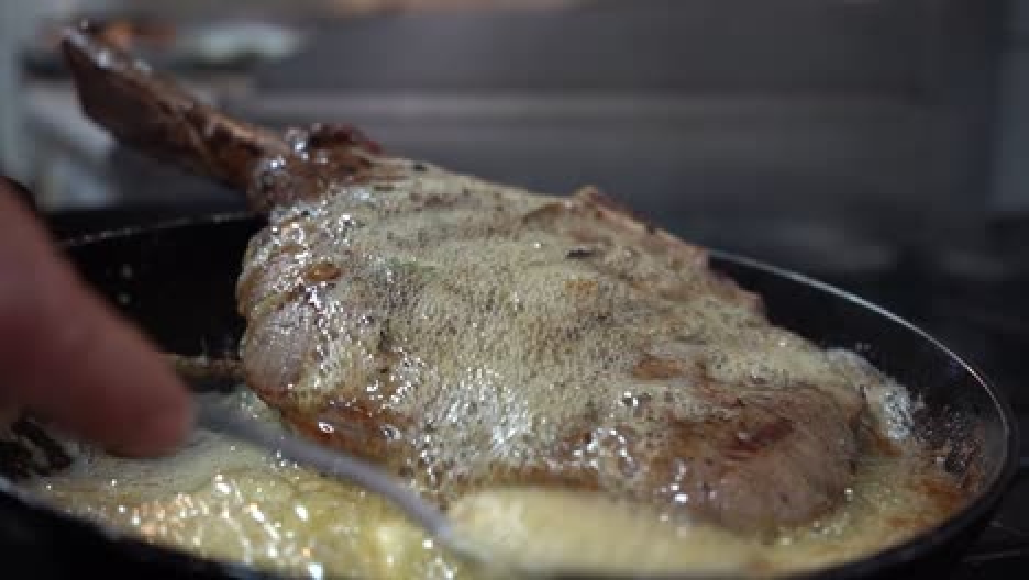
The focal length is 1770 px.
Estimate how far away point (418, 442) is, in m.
0.486
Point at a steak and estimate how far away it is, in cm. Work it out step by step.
Location: (500, 321)
Opposite edges: (84, 104), (849, 480)
Size in pixels = √((849 - 84)² + (480 - 104)²) = 852 px
Actual size ≈ 25.0 cm
Distance from the camera = focal length · actual size / size in pixels = 1770 · 25.0 / 852 = 51.9 cm
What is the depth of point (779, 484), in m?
0.464
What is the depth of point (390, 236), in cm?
55.9
